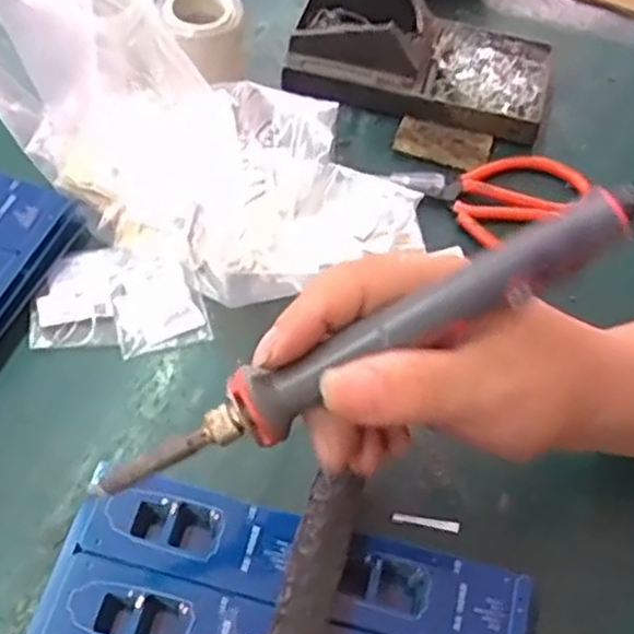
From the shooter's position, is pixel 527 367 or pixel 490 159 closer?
pixel 527 367

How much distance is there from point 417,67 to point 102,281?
0.23 metres

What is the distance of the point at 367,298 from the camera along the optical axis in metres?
0.26

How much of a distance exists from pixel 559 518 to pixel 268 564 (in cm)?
14.2

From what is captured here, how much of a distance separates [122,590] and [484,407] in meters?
0.17

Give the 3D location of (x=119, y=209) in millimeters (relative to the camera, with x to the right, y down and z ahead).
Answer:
(-107, -56, 430)

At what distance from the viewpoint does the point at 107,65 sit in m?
0.41

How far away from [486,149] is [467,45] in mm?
83

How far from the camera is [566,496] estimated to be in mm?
358

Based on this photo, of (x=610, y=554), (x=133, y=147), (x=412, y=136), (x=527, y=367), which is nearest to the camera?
(x=527, y=367)

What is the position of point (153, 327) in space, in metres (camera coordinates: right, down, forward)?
(-0.084, 0.007, 0.399)

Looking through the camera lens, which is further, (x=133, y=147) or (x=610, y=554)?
(x=133, y=147)

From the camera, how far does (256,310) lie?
0.41 meters

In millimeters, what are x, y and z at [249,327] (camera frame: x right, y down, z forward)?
(-35, 7, 405)

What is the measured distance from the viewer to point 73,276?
0.41 m

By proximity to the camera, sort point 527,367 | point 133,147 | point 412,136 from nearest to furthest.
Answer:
point 527,367, point 133,147, point 412,136

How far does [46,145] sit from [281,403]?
0.26 meters

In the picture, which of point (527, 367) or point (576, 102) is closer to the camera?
point (527, 367)

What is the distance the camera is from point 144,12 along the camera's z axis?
39.1 cm

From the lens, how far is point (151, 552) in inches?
12.38

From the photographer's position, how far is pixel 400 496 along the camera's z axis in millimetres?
358

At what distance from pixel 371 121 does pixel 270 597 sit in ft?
0.99

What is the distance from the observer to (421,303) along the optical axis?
9.87 inches
